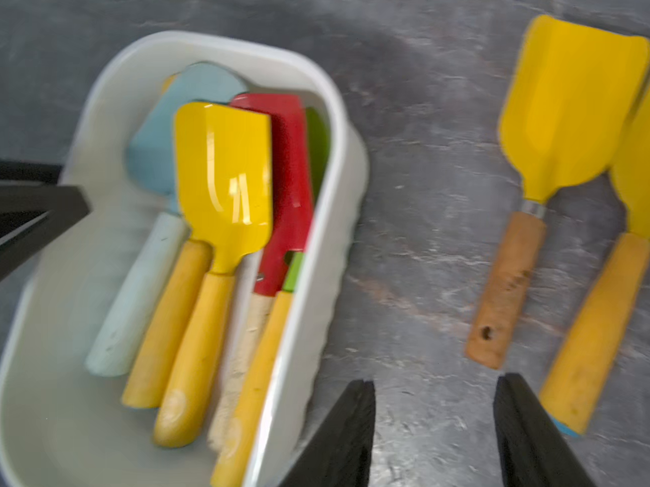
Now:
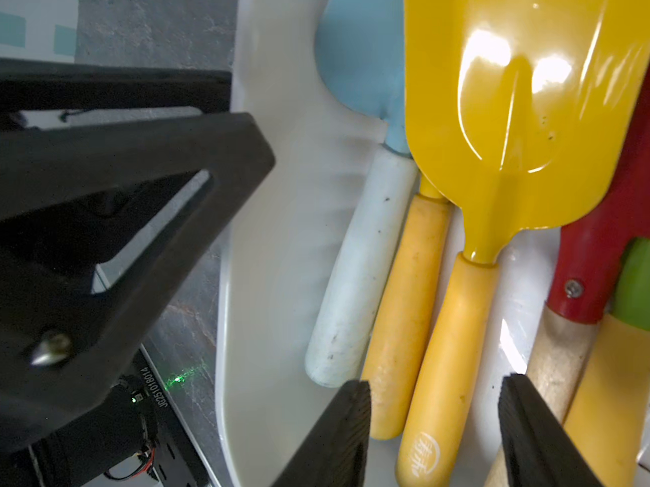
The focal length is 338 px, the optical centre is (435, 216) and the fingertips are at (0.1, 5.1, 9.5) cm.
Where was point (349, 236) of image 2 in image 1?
[135, 266]
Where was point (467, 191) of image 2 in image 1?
[215, 235]
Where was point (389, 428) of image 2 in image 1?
[150, 397]
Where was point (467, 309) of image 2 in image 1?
[212, 302]
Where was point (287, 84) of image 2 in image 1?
[100, 174]
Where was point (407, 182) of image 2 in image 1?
[180, 229]
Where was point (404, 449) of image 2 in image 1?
[161, 410]
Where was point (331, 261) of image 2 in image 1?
[117, 286]
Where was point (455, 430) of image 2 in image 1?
[200, 383]
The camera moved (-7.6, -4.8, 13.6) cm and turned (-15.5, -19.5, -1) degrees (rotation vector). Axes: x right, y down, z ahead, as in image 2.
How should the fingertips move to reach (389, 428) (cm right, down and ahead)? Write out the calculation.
Match in image 1: (150, 397)
Lens distortion: small
Without the rotation = (150, 397) rotated by (15.5, 19.5, 1) degrees = (321, 268)
Shift in y = 268 - 428 = -160 px
Pixels from centre = 268 - 216 = 52 px
Depth = (focal length × move down - pixels from centre × move ahead) / shift = (338 × (-4.8) - 52 × 13.6) / (-160) = (-1622.4 - 707.2) / (-160) = -2329.6 / (-160) = 14.6 cm
Right of the camera ≈ -2.0 cm
Down from the camera ≈ 8.6 cm
From the fingertips = (right, down, depth) - fingertips = (-2.0, 8.6, 14.6) - (0.1, 5.1, 9.5) = (-2.1, 3.5, 5.1) cm
Between the fingers? no
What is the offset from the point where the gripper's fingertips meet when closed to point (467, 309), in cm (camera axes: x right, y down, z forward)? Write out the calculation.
Match in image 1: (212, 302)
Lens distortion: small
Without the rotation = (212, 302) rotated by (15.5, 19.5, 1) degrees = (355, 200)
Shift in x = 355 - 467 = -112 px
Pixels from centre = 355 - 435 = -80 px
Depth = (focal length × move right - pixels from centre × move ahead) / shift = (338 × (-7.6) - (-80) × 13.6) / (-112) = (-2568.8 - (-1088)) / (-112) = -1480.8 / (-112) = 13.2 cm
Right of the camera ≈ 1.3 cm
Down from the camera ≈ 3.4 cm
From the fingertips = (right, down, depth) - fingertips = (1.3, 3.4, 13.2) - (0.1, 5.1, 9.5) = (1.2, -1.7, 3.7) cm
Between the fingers? no
